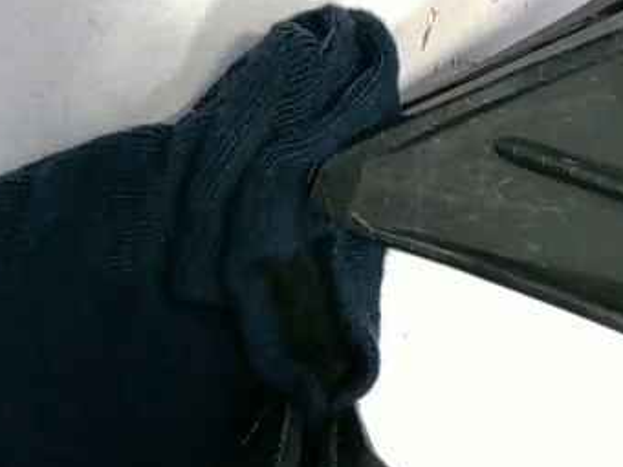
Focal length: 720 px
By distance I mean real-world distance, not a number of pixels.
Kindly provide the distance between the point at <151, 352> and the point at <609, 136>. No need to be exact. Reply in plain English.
They're about 9 cm apart.
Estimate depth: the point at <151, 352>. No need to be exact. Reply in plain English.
Depth: 12 cm.
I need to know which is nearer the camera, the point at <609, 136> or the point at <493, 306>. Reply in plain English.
It looks like the point at <609, 136> is nearer.
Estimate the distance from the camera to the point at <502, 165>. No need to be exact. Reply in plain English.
It's about 13 cm away.
